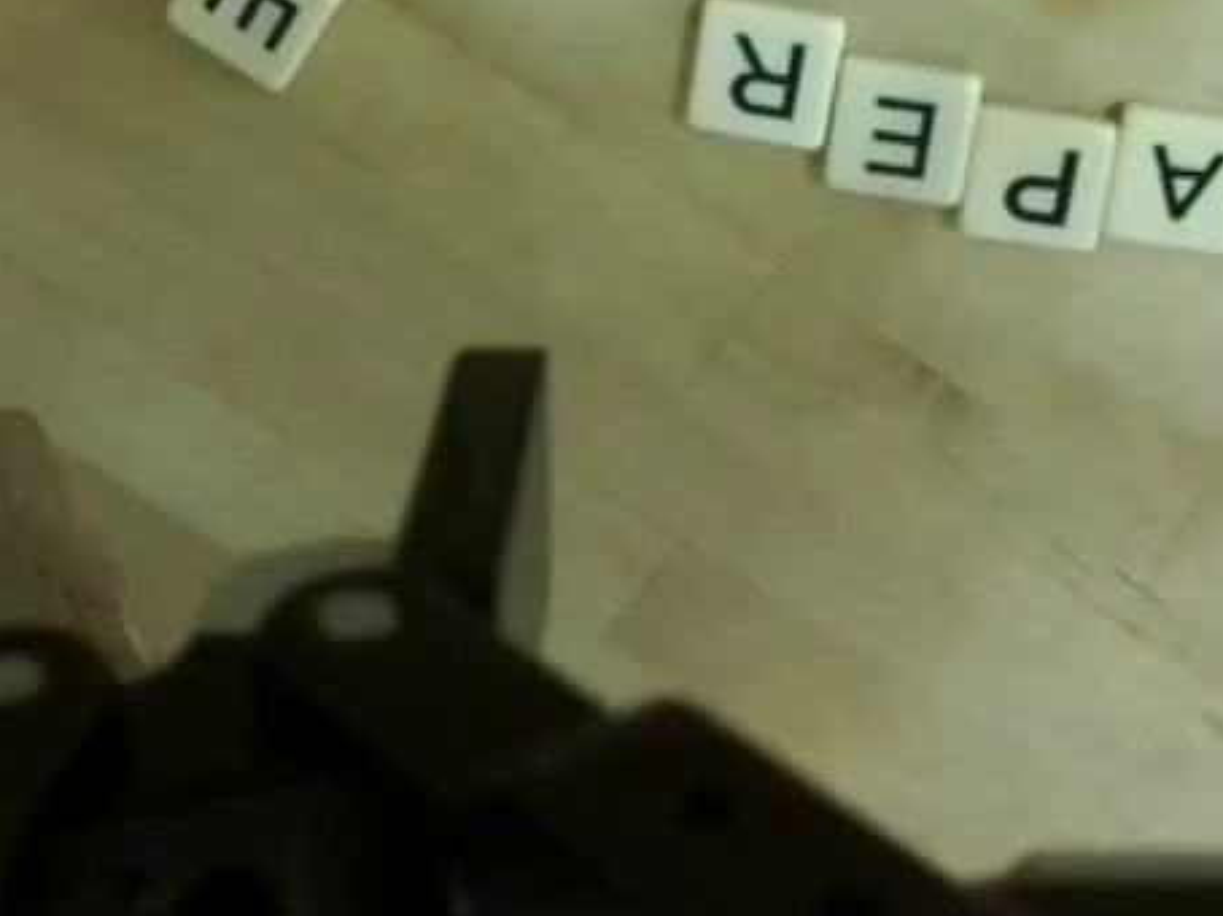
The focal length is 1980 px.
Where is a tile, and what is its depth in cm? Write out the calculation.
Pixel: (1035, 181)
Edges: (967, 166), (1106, 189)
Span in the image = √((1106 - 967)² + (189 - 166)²) = 141 px
True span ≈ 1.9 cm
Distance = focal length × true span / span in the image = 1980 × 1.9 / 141 = 26.7 cm
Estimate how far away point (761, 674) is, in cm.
30.7
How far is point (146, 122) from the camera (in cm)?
27.9
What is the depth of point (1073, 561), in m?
0.292
